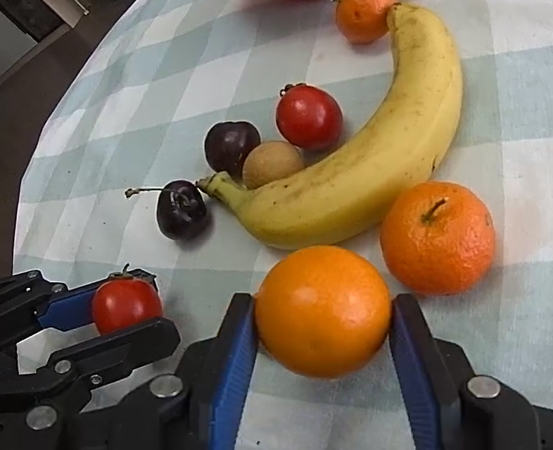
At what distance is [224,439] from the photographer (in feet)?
0.261

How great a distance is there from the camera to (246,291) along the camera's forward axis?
0.190 meters

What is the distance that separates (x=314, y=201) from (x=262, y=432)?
90mm

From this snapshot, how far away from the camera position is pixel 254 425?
0.154 metres

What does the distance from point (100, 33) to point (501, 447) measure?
2648 millimetres

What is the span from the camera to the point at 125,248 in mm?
253

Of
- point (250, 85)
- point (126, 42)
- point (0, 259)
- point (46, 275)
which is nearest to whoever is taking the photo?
point (250, 85)

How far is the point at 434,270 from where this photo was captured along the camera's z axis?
4.90 inches

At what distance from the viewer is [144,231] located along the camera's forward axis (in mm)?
250

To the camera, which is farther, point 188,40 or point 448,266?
point 188,40

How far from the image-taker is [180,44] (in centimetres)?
34.5

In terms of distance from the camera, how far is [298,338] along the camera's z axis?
10.6 centimetres

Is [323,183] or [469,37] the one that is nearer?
[323,183]

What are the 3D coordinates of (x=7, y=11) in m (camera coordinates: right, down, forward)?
(-2.210, -1.627, 2.647)

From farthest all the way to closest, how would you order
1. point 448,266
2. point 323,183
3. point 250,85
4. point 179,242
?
point 250,85 > point 179,242 > point 323,183 > point 448,266

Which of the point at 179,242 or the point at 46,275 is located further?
the point at 46,275

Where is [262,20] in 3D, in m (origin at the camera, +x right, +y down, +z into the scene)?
(-0.013, -0.149, 0.292)

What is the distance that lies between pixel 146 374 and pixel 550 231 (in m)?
0.191

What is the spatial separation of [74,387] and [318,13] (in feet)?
0.834

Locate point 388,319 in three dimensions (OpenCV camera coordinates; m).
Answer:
(0.030, 0.026, 0.112)

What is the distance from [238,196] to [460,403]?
135 mm

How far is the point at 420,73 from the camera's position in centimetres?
15.9

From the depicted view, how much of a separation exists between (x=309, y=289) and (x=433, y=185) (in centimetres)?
6.0
